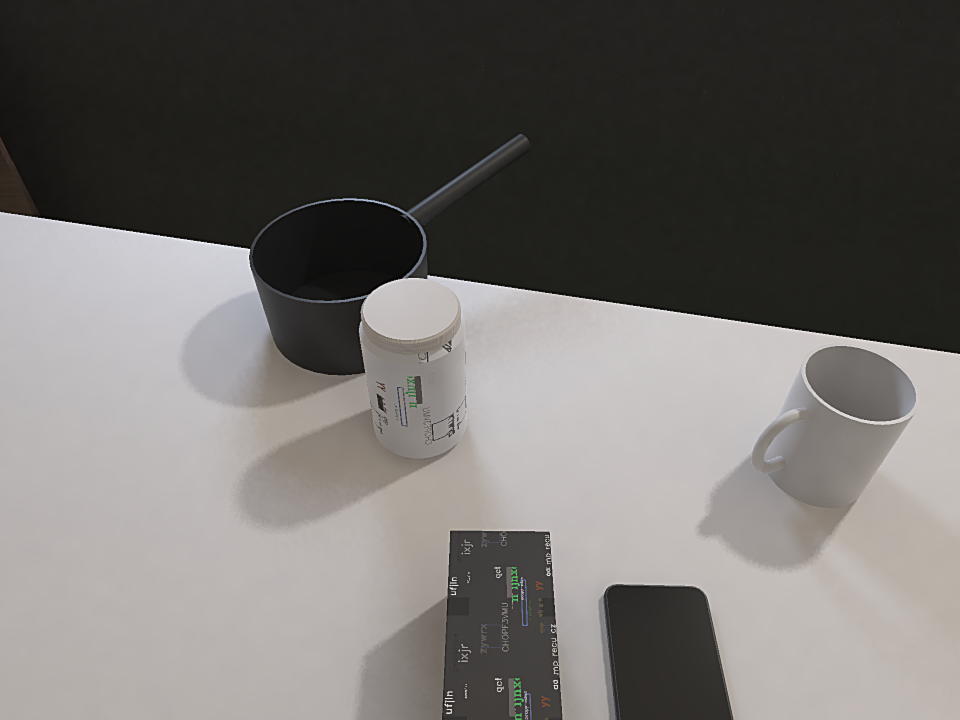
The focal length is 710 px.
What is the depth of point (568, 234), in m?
1.086
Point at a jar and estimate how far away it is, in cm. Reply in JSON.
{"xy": [415, 366], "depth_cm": 53.6}
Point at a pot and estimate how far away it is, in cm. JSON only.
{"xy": [348, 264], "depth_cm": 80.0}
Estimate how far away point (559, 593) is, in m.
0.535
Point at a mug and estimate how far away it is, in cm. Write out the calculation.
Pixel: (832, 439)
Endpoints: (787, 493), (880, 354)
Size in the image = √((880 - 787)² + (493 - 354)²) = 167 px
Real size ≈ 13.4 cm
Distance = focal length · real size / size in the image = 710 · 13.4 / 167 = 57.0 cm
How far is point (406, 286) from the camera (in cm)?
56.8
